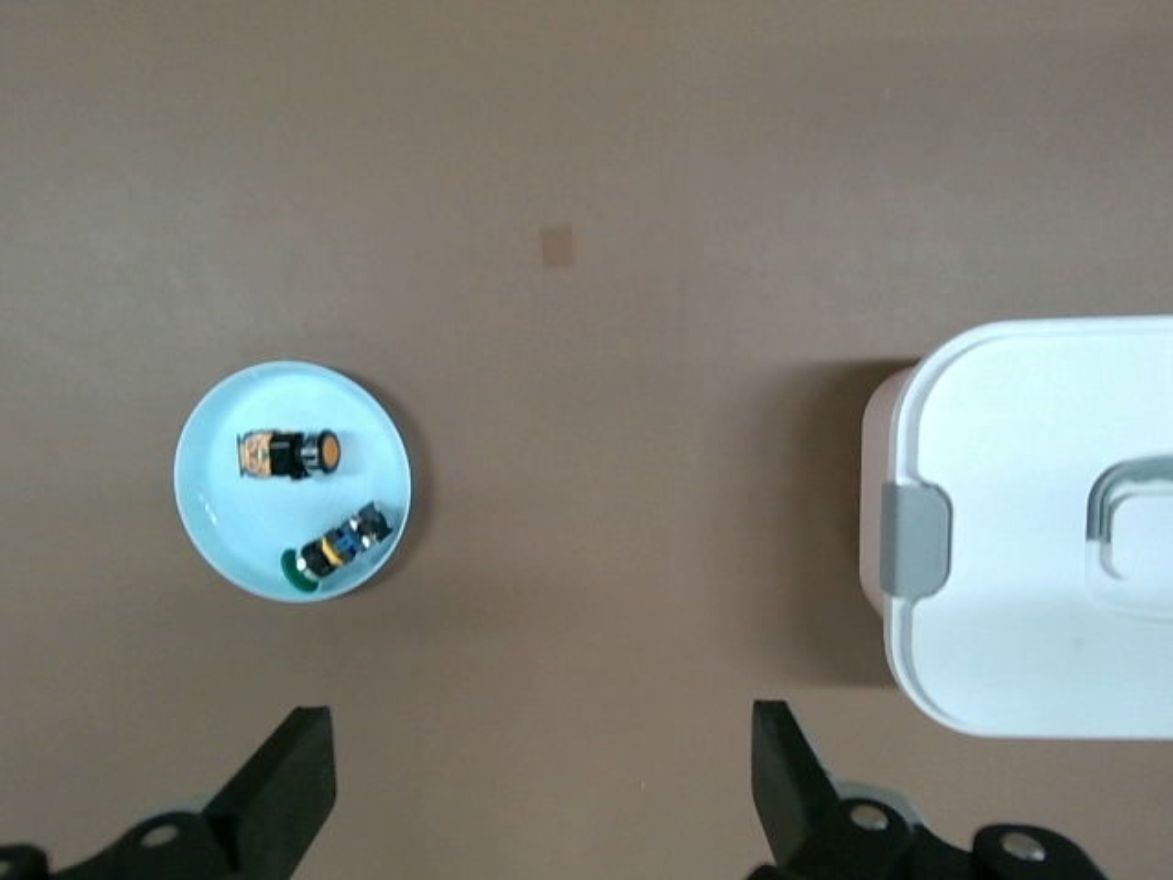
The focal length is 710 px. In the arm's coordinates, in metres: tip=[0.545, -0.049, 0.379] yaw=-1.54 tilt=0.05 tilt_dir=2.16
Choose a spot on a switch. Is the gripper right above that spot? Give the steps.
Switch: pixel (339, 547)
Spot straight below the gripper: (601, 470)
Gap right in the picture ≈ -0.193 m
Gap up in the picture ≈ -0.049 m
Picture right, in the arm's axes = (cos(yaw), sin(yaw)) = (cos(-1.54), sin(-1.54)) = (0.031, -1.000)
Picture up, in the arm's axes = (-sin(yaw), cos(yaw)) = (1.000, 0.031)
Move = gap right * picture right + gap up * picture up = -0.193 * (0.031, -1.000) + (-0.049) * (1.000, 0.031) = (-0.055, 0.191) m
Target = tip + move = (0.545, -0.049) + (-0.055, 0.191) = (0.490, 0.142) m
Length of the move = sqrt((-0.055)^2 + 0.191^2) = 0.199 m
Lined up (within 0.02 m)? 0.199 >= 0.02, so no
